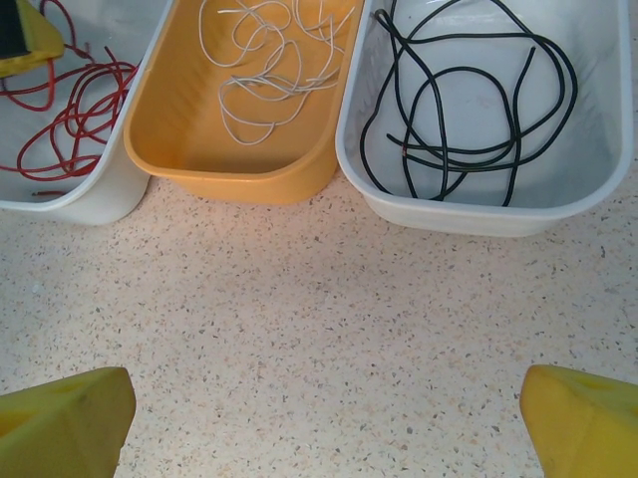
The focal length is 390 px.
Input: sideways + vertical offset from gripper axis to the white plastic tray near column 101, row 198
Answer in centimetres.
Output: 17.2 centimeters to the left, 2.9 centimeters down.
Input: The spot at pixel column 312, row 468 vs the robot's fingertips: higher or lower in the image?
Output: Lower.
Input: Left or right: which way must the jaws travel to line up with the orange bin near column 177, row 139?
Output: Left.
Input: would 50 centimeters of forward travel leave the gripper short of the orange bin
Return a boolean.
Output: False
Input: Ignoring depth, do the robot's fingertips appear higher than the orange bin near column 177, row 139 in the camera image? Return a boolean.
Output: False.
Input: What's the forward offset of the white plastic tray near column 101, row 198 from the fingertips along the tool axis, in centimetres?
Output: Roughly 21.4 centimeters.
